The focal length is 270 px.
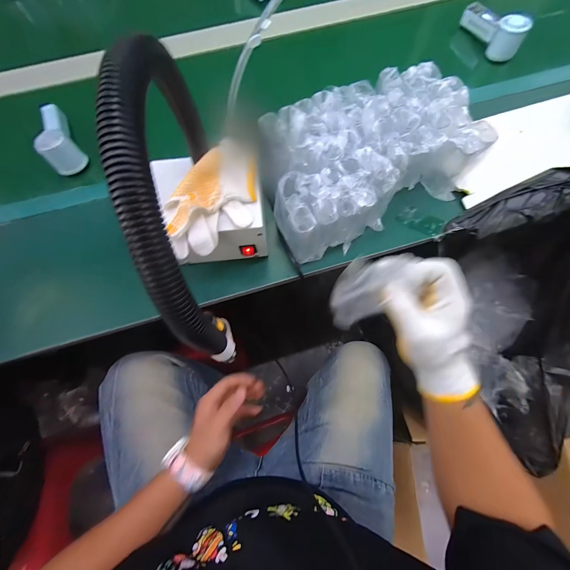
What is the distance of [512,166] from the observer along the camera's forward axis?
0.515 metres

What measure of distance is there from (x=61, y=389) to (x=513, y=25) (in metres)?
1.665

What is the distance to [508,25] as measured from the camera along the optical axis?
571mm

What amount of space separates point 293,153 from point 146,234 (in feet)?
1.019

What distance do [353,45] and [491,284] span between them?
1.011 m

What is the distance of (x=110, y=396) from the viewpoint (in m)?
0.481

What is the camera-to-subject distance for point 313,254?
45.3cm

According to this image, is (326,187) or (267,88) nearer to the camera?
(326,187)

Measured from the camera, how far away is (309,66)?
40.80 inches

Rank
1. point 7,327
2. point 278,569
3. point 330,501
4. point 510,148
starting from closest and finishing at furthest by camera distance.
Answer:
1. point 278,569
2. point 330,501
3. point 510,148
4. point 7,327

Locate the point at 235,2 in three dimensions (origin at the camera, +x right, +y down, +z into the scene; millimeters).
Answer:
(-140, -810, 778)

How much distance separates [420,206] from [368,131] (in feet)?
0.549

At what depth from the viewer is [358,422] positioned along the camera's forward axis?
515 mm

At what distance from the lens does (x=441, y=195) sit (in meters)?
0.495

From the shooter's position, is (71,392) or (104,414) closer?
(104,414)

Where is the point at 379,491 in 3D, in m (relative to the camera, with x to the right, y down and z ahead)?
(0.164, 0.356, 0.469)

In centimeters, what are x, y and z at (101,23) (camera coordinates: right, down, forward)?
(-63.6, -90.7, 94.3)

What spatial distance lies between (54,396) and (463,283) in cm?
133.1

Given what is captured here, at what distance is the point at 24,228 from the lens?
0.615 metres

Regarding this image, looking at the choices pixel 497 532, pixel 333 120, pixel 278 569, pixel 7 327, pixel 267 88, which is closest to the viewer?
pixel 278 569

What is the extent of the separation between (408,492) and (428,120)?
766 mm

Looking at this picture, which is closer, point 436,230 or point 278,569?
point 278,569

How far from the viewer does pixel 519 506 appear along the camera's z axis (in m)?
0.282
